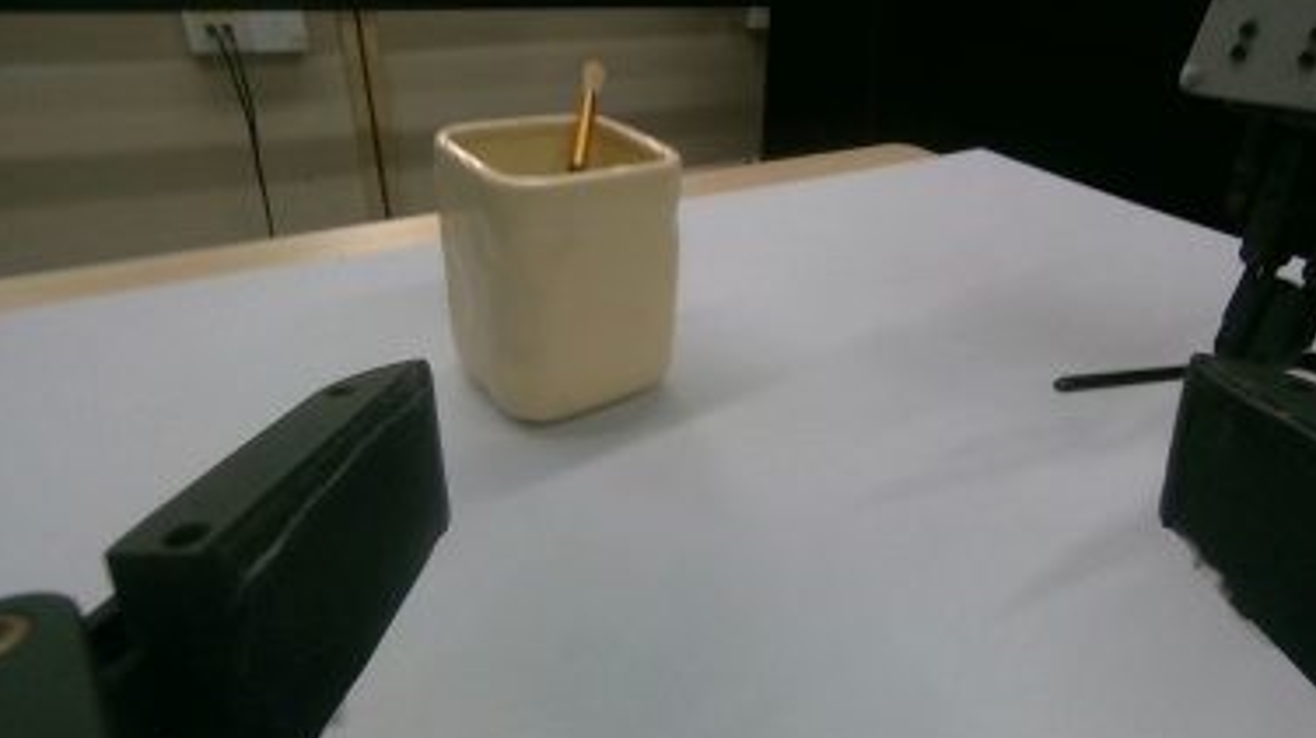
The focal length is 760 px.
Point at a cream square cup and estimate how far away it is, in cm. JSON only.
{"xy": [554, 236], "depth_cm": 27.8}
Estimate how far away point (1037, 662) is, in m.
0.240
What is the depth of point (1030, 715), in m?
0.223
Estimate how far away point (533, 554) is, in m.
0.262
